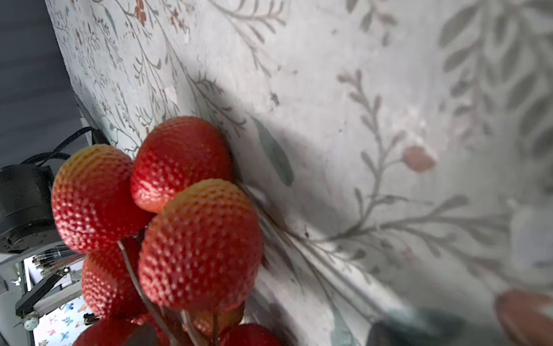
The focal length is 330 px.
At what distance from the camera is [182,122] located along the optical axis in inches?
4.90

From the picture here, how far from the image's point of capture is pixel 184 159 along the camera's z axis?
11.4 cm

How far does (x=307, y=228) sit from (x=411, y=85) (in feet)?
0.19

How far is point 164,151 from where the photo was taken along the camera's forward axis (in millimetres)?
115

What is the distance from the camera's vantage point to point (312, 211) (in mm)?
102

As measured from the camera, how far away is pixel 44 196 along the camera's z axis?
359 mm

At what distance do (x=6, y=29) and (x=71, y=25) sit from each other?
285 millimetres

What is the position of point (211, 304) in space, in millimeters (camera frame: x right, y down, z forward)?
(-19, 35, 94)

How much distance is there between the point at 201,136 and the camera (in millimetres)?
121

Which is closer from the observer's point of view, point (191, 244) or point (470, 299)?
point (470, 299)

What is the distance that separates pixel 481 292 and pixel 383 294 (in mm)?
27

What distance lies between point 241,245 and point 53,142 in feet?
2.35

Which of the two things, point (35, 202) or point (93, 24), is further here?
point (35, 202)

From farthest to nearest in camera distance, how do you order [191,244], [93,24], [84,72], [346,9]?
[84,72] → [93,24] → [191,244] → [346,9]

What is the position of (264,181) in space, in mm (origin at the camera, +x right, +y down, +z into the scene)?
(-5, 2, 121)

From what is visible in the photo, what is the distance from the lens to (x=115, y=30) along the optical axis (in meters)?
0.22

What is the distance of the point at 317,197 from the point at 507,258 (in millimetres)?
48

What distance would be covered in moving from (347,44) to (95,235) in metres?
0.11

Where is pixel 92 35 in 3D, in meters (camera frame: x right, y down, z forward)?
(-0.170, -0.118, 0.288)

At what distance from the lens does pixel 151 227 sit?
0.10 m

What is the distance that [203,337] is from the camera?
11.0 centimetres

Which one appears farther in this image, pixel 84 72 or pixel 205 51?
pixel 84 72

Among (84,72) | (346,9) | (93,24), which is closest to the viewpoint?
(346,9)
